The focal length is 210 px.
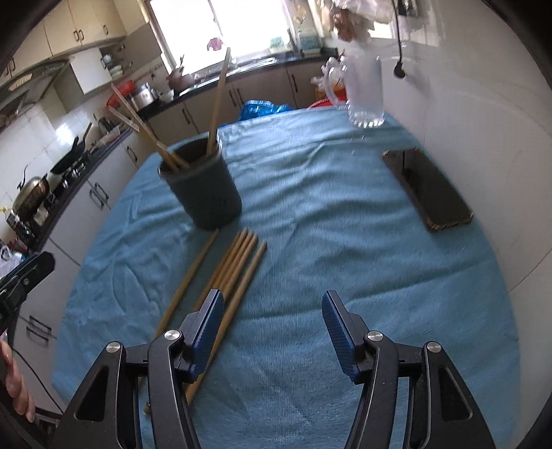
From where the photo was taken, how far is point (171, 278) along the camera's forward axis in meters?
0.24

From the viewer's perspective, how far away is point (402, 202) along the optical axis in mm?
229

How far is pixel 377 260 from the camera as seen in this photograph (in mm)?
194

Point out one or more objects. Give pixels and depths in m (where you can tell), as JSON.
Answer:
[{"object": "dark round holder", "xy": [204, 186], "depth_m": 0.224}, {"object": "glass mug", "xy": [362, 90]}, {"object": "black phone", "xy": [428, 186], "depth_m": 0.222}]

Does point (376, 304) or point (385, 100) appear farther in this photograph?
point (385, 100)

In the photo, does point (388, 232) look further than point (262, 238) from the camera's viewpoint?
No

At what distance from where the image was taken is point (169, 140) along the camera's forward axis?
141.4 centimetres

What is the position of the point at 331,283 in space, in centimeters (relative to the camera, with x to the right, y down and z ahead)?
(5.7, 4.3, 19.3)

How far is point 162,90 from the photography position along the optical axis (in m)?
1.45

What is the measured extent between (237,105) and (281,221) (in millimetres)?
1331

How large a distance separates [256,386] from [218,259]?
14.9cm

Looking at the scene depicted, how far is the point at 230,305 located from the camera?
200 millimetres

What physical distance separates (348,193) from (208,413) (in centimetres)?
29.4

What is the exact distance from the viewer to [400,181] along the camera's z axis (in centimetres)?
24.8

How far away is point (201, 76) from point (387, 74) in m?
1.70

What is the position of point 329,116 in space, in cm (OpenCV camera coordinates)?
(13.4, -28.3, 42.1)

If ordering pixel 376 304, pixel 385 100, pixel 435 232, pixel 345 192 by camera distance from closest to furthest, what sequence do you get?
pixel 376 304
pixel 435 232
pixel 345 192
pixel 385 100

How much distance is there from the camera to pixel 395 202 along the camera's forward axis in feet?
0.76
